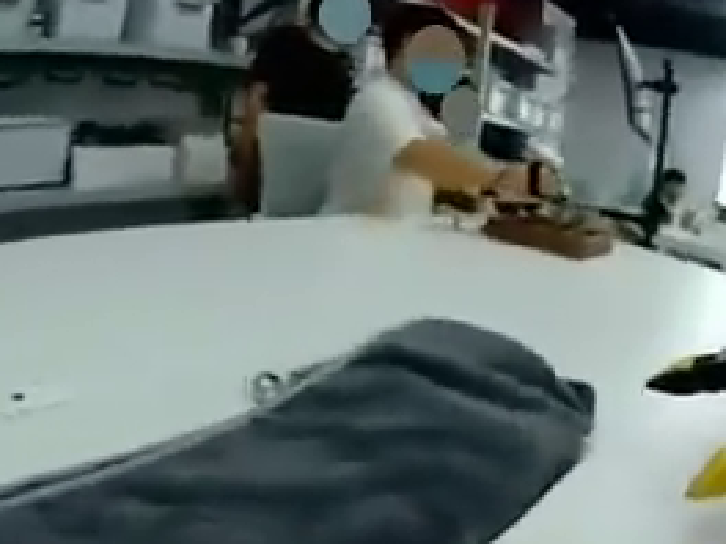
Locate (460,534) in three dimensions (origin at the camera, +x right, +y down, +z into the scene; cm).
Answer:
(4.9, 12.6, 26.0)

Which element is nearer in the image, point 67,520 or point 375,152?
point 67,520

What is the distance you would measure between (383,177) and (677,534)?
1336 mm

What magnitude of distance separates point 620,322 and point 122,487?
2.259 feet

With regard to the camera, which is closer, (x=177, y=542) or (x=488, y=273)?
(x=177, y=542)

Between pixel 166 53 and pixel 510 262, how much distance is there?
1.626m

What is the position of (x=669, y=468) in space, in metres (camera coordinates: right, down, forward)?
(0.223, 0.132, 0.361)

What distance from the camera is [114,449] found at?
305mm

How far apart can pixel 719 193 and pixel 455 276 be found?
496.6 cm

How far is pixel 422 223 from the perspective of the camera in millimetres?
1468

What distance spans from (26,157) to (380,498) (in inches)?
87.07

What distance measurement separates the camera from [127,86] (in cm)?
259.4

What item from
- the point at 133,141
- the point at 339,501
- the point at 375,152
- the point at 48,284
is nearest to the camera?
the point at 339,501

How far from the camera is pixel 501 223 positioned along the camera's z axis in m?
1.407

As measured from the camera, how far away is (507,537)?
27.1cm

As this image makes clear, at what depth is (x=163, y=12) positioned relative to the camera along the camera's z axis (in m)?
2.011

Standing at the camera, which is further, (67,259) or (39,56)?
(39,56)

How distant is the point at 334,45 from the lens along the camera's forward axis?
2124 mm

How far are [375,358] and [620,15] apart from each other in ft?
19.171

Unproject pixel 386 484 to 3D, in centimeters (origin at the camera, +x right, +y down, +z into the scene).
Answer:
(1.2, 10.9, 28.6)

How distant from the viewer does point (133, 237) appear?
0.930 m

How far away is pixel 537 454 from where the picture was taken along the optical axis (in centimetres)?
32.9

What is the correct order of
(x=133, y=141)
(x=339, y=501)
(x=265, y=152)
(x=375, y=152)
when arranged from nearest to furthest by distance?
(x=339, y=501), (x=375, y=152), (x=265, y=152), (x=133, y=141)
